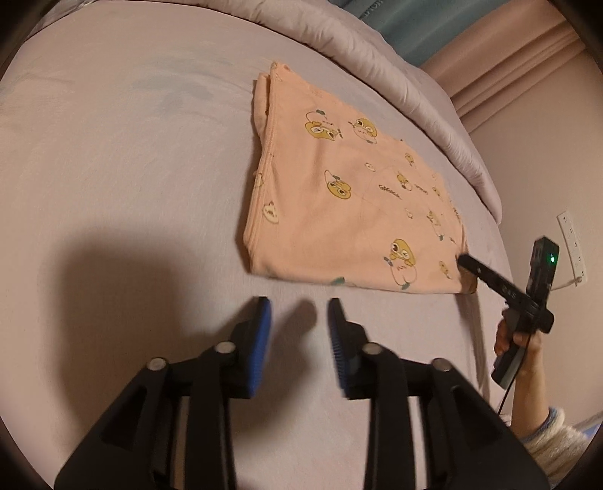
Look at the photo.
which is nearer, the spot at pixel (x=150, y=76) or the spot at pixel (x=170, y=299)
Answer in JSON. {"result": "spot at pixel (x=170, y=299)"}
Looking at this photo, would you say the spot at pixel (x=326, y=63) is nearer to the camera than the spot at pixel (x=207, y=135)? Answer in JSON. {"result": false}
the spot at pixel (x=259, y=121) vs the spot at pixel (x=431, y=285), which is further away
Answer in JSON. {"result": "spot at pixel (x=431, y=285)"}
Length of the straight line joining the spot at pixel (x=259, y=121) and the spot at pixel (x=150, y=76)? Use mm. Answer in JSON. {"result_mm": 118}
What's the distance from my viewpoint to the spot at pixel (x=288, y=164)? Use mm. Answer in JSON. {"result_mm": 165}
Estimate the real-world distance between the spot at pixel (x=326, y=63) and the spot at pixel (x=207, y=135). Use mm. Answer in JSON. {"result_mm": 334}
